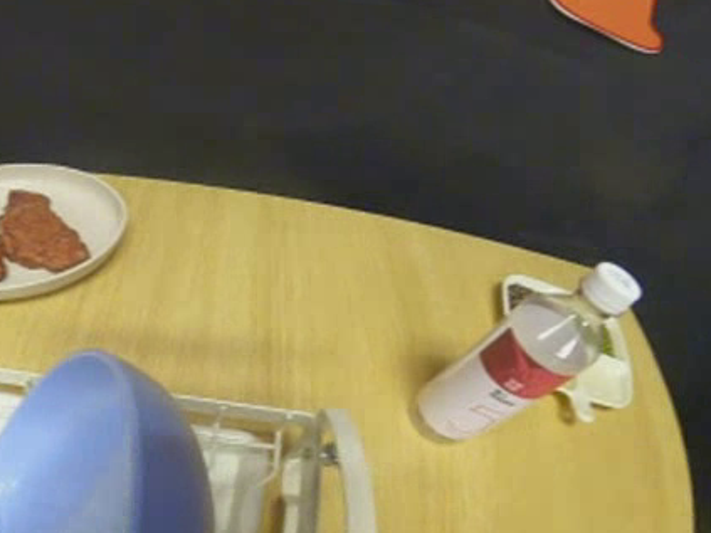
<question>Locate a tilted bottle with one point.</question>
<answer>(x=525, y=355)</answer>
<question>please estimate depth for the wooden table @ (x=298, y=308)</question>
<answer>40.7 centimetres.</answer>
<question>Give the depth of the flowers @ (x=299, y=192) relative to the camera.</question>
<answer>Flowers not found.</answer>
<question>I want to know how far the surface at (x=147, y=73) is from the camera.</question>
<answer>47.9 centimetres.</answer>
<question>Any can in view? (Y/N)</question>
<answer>N.</answer>
